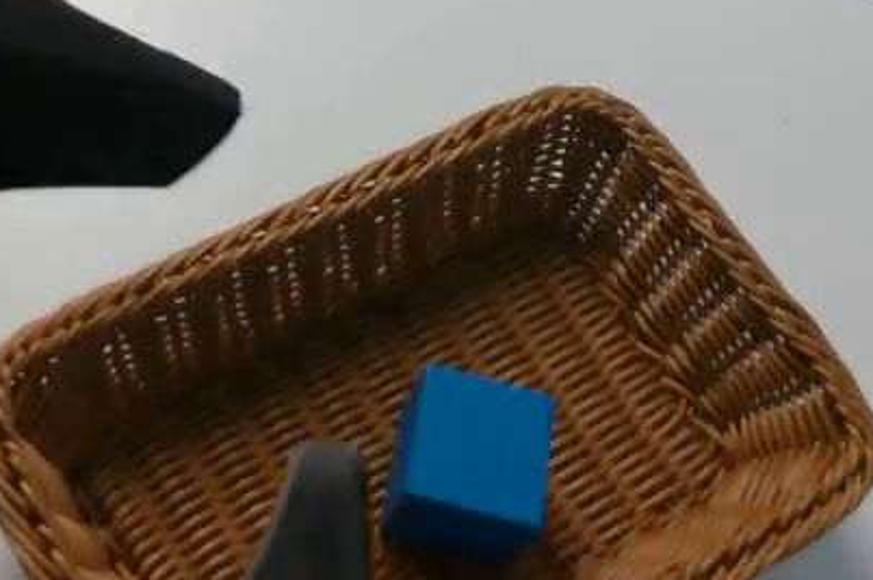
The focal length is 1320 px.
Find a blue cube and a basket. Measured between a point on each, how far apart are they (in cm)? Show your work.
Blue cube: pixel (471, 462), depth ≈ 46.9 cm
Basket: pixel (27, 416), depth ≈ 47.0 cm
Offset in the image plane ≈ 15.8 cm
Depth offset = 47.0 − 46.9 = 0.1 cm
Total distance = √(offset in the image plane² + depth offset²) = √(15.8² + 0.1²) = 15.8 cm
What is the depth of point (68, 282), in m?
0.555
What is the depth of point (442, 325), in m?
0.557
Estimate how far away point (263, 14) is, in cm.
63.9
